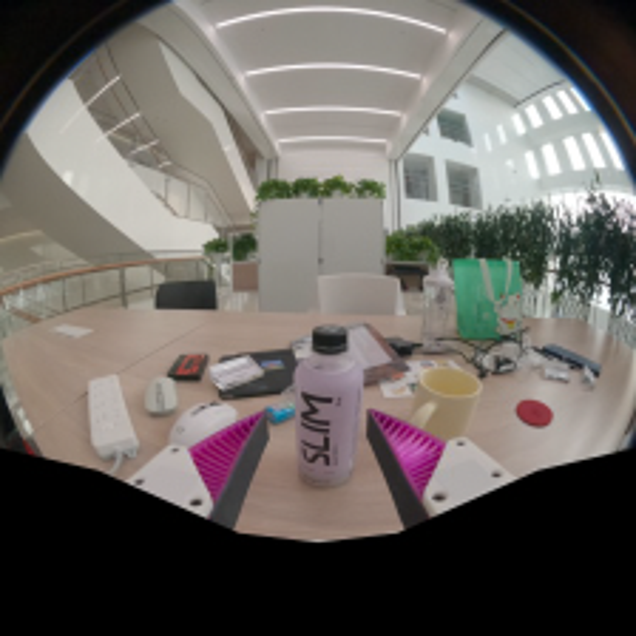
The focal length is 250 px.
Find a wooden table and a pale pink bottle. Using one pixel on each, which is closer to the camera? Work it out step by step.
Wooden table: pixel (114, 347), depth ~ 57.5 cm
Pale pink bottle: pixel (327, 413), depth ~ 19.9 cm
Comparison: 19.9 < 57.5
Closer to the camera: pale pink bottle
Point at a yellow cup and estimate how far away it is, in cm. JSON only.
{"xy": [450, 381], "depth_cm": 32.3}
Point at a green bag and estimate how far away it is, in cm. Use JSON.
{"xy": [486, 296], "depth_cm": 64.4}
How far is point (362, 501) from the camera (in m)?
0.20
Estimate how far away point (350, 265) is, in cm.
296.5
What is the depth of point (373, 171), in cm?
712.3
